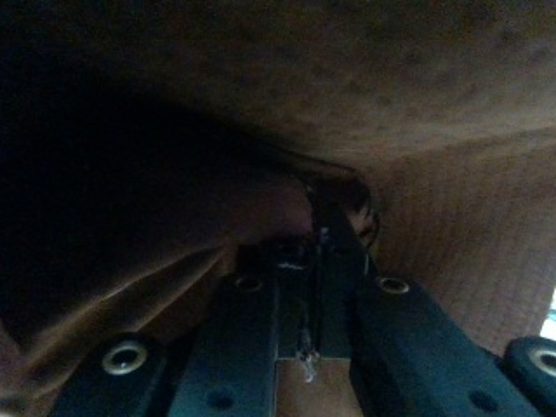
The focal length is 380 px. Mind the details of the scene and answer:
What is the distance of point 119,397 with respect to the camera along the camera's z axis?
0.171ft

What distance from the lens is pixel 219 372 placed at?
0.183 ft

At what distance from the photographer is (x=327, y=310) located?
0.264 ft

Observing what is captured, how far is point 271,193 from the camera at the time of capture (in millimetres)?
106

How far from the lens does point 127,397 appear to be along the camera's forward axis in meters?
0.052

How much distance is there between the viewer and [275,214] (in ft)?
0.341

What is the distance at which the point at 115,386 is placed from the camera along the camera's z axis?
2.12 inches
